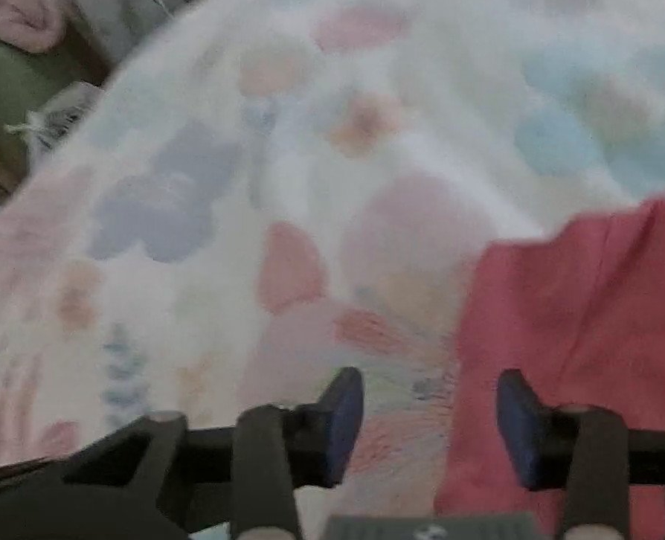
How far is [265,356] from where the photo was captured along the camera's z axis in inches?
11.66

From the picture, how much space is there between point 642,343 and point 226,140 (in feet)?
1.278

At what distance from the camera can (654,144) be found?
26.4 centimetres

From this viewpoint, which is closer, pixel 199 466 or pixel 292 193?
pixel 199 466

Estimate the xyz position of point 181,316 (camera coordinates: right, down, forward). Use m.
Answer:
(-0.103, 0.031, 0.364)

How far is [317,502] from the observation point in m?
0.229

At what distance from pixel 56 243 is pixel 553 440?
56.3 centimetres

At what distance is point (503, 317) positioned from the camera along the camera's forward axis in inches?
8.50

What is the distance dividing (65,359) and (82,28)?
149.7 cm

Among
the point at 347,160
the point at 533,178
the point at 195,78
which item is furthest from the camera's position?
the point at 195,78

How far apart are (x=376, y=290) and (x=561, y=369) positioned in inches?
4.42

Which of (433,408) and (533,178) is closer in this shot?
(433,408)

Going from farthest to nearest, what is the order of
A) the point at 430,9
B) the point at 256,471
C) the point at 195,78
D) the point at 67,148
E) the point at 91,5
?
the point at 91,5 → the point at 67,148 → the point at 195,78 → the point at 430,9 → the point at 256,471

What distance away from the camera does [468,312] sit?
0.224 metres

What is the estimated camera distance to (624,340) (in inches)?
7.31

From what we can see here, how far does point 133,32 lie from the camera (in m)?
1.568

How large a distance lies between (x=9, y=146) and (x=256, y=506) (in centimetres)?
188.5

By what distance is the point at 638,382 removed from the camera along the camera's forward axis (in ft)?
0.572

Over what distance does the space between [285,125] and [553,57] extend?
0.219 m

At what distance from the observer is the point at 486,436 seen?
0.186m

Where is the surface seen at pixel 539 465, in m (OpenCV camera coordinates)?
(0.033, 0.033, 0.083)

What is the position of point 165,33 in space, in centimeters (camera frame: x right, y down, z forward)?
(-27.5, -36.2, 78.5)
